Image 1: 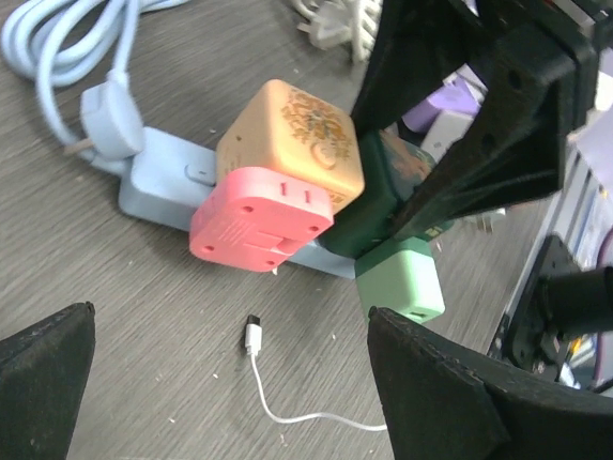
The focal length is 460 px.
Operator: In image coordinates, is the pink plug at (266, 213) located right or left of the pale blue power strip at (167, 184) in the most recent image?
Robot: right
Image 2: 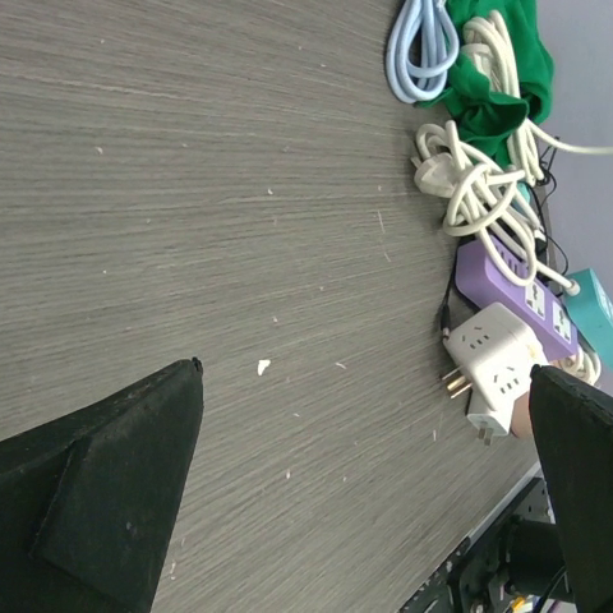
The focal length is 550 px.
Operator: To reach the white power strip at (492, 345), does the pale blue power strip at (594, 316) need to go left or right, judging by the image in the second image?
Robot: left
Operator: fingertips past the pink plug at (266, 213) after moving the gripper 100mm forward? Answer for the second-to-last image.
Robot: yep
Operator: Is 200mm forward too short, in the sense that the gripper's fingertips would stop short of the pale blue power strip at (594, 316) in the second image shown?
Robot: yep
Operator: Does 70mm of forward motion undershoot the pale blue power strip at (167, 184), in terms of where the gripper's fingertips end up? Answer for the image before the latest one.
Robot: yep
